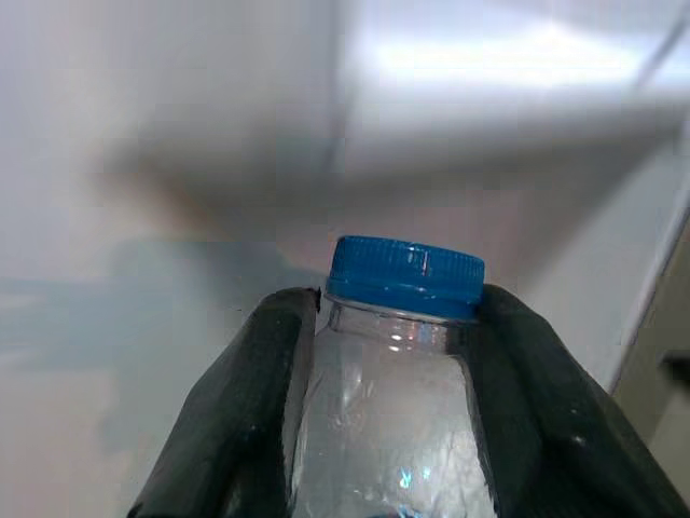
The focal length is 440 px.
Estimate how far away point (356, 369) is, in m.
0.087
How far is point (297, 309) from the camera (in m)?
0.086
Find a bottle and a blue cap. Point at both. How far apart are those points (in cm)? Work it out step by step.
Bottle: at (389, 447), depth ≈ 8.5 cm
Blue cap: at (415, 277), depth ≈ 8.3 cm
Offset across the image ≈ 3.3 cm
Depth offset = 8.5 - 8.3 = 0.2 cm
Total distance = sqrt(offset across the image^2 + depth offset^2) = sqrt(3.3^2 + 0.2^2) = 3.3 cm
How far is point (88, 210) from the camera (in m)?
0.129
